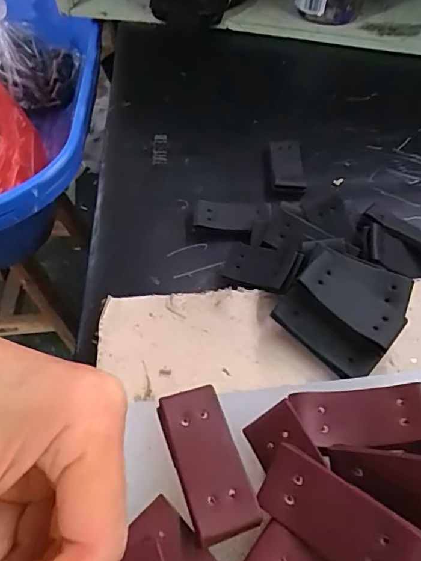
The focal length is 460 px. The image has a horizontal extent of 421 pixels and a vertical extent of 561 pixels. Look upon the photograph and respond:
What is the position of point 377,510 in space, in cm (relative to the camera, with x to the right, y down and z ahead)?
(6.0, 8.3, 17.4)

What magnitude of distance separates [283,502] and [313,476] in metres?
0.02

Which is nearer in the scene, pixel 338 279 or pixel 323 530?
pixel 323 530

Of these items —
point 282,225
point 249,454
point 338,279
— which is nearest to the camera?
point 249,454

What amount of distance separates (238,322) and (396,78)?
15.61 inches

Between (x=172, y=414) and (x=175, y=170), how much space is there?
24.9 cm

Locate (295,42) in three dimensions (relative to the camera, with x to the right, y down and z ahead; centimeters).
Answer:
(10.6, -29.8, 56.7)

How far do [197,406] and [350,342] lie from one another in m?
0.10

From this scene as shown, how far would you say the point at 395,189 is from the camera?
0.40 m

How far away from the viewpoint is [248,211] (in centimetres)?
36.5

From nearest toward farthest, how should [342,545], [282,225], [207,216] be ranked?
[342,545]
[282,225]
[207,216]

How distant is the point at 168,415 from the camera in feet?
0.72

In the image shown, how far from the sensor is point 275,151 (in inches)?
16.54

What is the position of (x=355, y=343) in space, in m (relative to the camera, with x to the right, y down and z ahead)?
(0.080, 0.034, 0.259)

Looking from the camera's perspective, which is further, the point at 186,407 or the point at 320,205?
the point at 320,205

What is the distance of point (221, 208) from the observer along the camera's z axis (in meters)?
0.37

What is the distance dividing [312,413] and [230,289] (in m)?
0.10

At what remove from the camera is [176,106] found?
558 millimetres

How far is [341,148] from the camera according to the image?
425mm

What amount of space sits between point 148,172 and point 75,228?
0.68 metres

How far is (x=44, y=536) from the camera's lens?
0.15 metres

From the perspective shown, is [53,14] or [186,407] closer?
[186,407]

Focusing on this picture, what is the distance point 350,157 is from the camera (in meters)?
0.42
